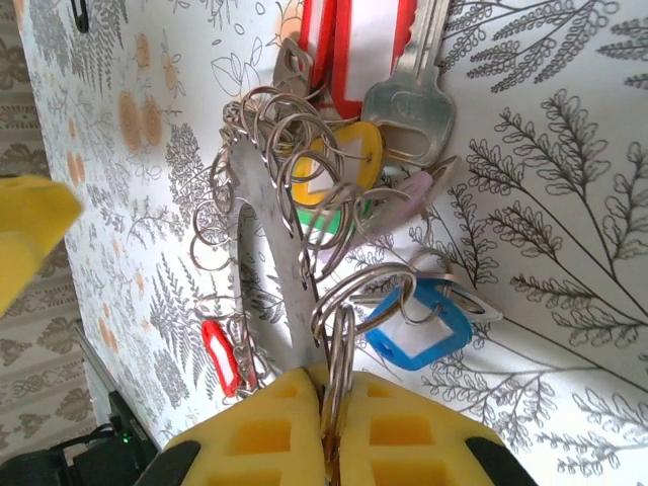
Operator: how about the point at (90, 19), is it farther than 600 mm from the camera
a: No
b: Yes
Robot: a
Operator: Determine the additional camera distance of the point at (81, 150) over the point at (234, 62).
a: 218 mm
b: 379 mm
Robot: a
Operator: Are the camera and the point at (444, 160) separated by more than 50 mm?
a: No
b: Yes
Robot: b
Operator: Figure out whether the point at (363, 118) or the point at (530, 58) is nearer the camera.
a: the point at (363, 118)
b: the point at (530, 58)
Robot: b
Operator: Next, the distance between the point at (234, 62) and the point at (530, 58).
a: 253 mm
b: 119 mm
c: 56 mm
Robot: b
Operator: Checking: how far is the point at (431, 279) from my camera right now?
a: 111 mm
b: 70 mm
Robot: a
